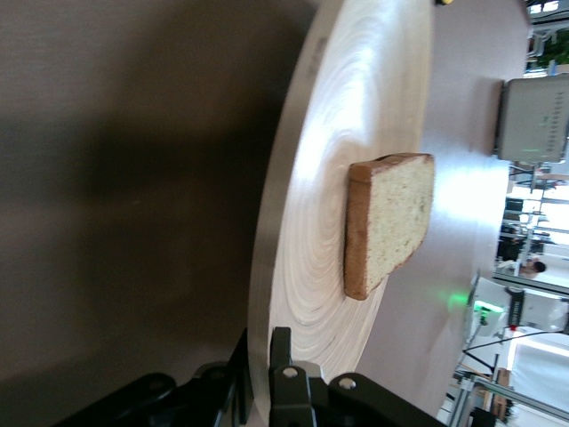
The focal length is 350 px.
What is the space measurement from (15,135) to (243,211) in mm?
119

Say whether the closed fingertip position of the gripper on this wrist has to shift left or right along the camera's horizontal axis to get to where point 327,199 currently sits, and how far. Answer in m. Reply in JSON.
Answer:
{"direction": "right", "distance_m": 0.037}

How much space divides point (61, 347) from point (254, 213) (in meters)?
0.122

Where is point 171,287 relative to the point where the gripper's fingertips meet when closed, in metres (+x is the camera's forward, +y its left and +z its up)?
(0.013, 0.050, 0.026)

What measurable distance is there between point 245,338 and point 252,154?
0.112 m

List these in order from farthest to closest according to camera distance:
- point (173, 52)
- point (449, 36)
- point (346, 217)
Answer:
point (449, 36) > point (346, 217) > point (173, 52)

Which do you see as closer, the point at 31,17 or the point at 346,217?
the point at 31,17

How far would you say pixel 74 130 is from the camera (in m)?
0.131

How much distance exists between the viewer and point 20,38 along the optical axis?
0.114 meters

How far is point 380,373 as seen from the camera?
1.554 feet

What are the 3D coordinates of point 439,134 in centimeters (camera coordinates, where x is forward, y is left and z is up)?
(54.2, -24.1, 13.1)

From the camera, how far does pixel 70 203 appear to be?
0.134 m

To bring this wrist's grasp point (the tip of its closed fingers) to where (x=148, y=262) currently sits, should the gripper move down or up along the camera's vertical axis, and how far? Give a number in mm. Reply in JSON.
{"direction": "up", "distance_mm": 40}

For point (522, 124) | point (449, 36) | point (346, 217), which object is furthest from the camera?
point (522, 124)

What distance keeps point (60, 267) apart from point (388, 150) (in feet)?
0.785

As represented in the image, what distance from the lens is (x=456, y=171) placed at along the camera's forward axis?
68.1 cm

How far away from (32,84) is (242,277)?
0.477ft

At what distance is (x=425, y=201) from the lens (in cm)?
31.5

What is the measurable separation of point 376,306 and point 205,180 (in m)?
0.222

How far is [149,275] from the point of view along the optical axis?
16.7 cm

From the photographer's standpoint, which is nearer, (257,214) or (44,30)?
(44,30)

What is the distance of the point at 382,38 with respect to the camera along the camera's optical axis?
231 mm

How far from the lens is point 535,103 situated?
0.971 m

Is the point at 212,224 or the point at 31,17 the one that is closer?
the point at 31,17

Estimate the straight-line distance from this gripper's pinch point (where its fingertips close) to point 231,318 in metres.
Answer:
0.059

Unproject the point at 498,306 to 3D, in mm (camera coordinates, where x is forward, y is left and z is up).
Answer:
(1108, -685, -289)

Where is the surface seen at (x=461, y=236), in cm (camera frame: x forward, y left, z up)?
(83.8, -42.7, -4.6)
